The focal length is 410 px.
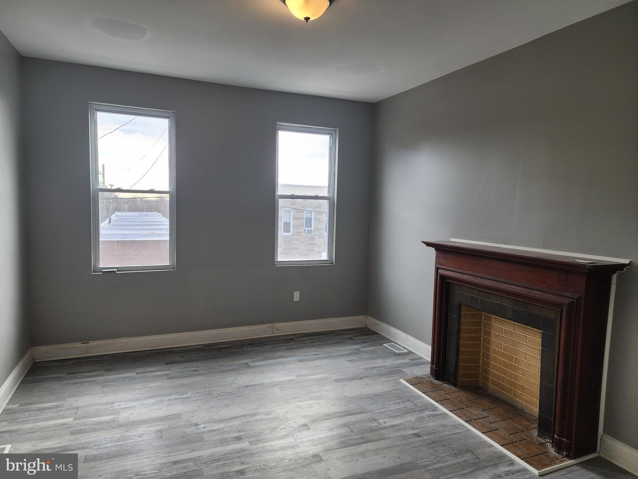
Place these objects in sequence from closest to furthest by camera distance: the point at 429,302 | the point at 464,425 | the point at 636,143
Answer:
the point at 636,143, the point at 464,425, the point at 429,302

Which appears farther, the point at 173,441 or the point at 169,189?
the point at 169,189

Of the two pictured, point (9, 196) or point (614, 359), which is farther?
point (9, 196)

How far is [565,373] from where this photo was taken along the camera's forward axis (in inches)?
95.8

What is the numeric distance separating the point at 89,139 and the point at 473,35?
335 centimetres

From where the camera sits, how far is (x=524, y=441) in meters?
2.59

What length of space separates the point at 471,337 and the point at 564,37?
2.28 meters

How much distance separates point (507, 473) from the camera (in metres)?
2.29

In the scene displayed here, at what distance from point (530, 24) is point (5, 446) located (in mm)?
4142

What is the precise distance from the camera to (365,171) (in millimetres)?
4906

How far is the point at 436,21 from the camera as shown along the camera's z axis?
263 centimetres

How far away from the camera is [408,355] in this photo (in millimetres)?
4055

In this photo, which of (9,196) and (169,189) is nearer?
(9,196)

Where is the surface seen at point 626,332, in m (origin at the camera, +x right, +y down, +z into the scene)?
(1.79, 0.54, 2.38)

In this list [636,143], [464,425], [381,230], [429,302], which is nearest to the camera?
[636,143]

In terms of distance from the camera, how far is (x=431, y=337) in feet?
12.5

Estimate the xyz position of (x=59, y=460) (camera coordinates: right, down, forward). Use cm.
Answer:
(-147, 125, 231)

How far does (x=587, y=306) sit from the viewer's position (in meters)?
2.35

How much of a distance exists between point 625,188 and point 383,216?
2572 mm

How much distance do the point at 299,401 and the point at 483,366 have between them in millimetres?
1542

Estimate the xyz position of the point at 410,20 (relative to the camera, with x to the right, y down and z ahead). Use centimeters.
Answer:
(59, -141, 263)

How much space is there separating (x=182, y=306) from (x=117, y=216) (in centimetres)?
108

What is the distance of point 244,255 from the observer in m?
4.43
